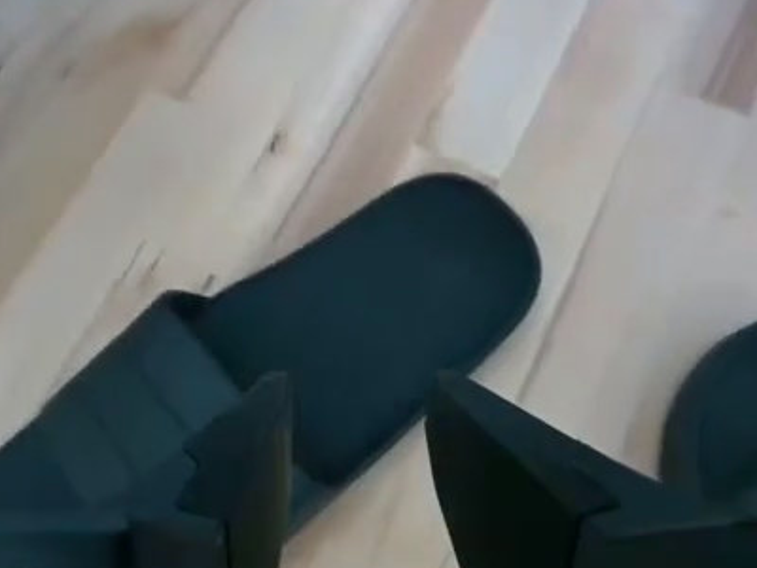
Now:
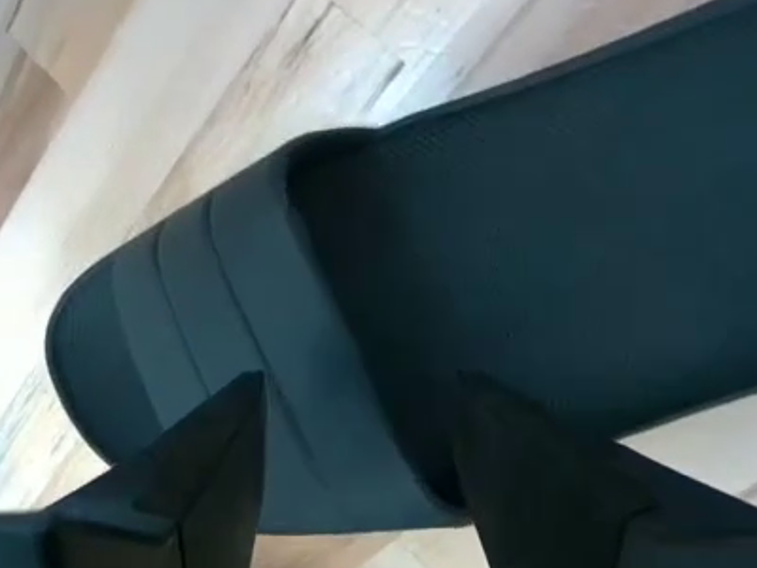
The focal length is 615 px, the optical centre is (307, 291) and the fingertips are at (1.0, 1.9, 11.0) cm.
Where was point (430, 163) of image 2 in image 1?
[247, 306]
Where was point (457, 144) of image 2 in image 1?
[258, 295]
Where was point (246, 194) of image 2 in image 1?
[158, 326]
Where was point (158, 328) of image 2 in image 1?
[90, 443]
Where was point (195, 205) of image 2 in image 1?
[113, 346]
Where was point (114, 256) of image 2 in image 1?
[37, 419]
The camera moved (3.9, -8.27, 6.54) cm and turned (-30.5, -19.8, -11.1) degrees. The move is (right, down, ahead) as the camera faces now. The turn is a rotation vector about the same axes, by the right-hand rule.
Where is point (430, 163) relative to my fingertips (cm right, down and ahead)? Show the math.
In image 1: (247, 306)
Lens distortion: small
With the camera's turn undone = (247, 306) rotated by (30.5, 19.8, 11.1) degrees = (509, -49)
Shift in y = -49 - 163 = -212 px
Pixels from centre = -49 - 291 = -340 px
Depth = (focal length * move down - pixels from centre * move ahead) / shift = (615 * (-8.27) - (-340) * 6.54) / (-212) = (-5086.05 - (-2223.6)) / (-212) = -2862.45 / (-212) = 13.5 cm
Right of the camera = (x - centre x) * depth / focal length = (430 - 307) * 13.5 / 615 = 2.7 cm
Down from the camera = (y - centre y) * depth / focal length = (163 - 291) * 13.5 / 615 = -2.8 cm
Offset = (right, down, depth) - fingertips = (2.7, -2.8, 13.5) - (1.0, 1.9, 11.0) = (1.7, -4.7, 2.5) cm
Would the fingertips close on that exact spot? no
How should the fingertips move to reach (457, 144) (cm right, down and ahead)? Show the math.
In image 1: (258, 295)
Lens distortion: small
With the camera's turn undone = (258, 295) rotated by (30.5, 19.8, 11.1) degrees = (526, -63)
Shift in y = -63 - 144 = -207 px
Pixels from centre = -63 - 291 = -354 px
Depth = (focal length * move down - pixels from centre * move ahead) / shift = (615 * (-8.27) - (-354) * 6.54) / (-207) = (-5086.05 - (-2315.16)) / (-207) = -2770.89 / (-207) = 13.4 cm
Right of the camera = (x - centre x) * depth / focal length = (457 - 307) * 13.4 / 615 = 3.3 cm
Down from the camera = (y - centre y) * depth / focal length = (144 - 291) * 13.4 / 615 = -3.2 cm
Offset = (right, down, depth) - fingertips = (3.3, -3.2, 13.4) - (1.0, 1.9, 11.0) = (2.3, -5.1, 2.4) cm
Would the fingertips close on that exact spot? no
